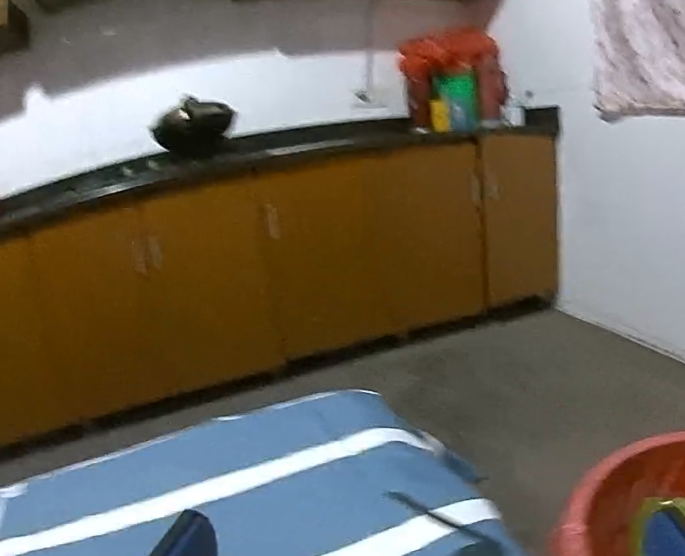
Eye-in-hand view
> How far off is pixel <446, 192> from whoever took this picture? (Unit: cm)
178.5 cm
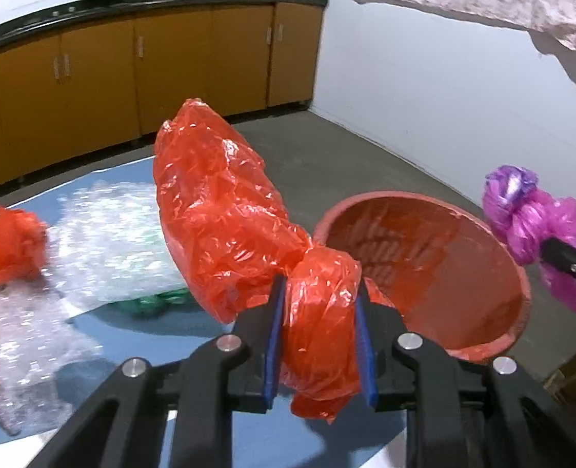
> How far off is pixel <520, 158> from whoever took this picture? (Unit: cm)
103.6 cm
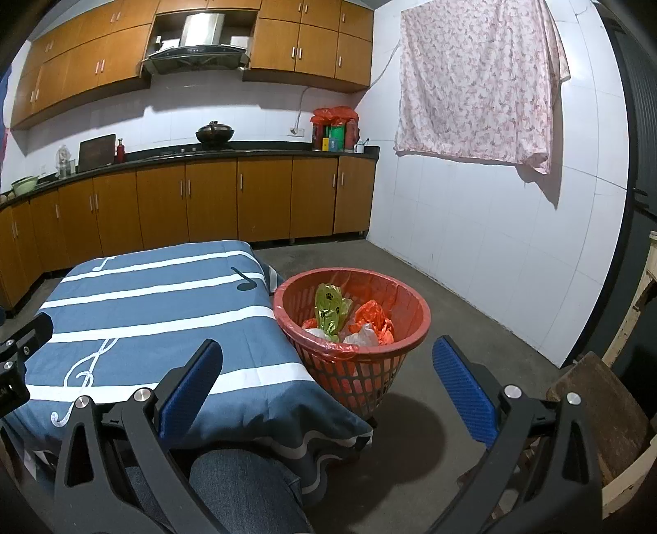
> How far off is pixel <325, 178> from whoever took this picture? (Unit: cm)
189.3 cm
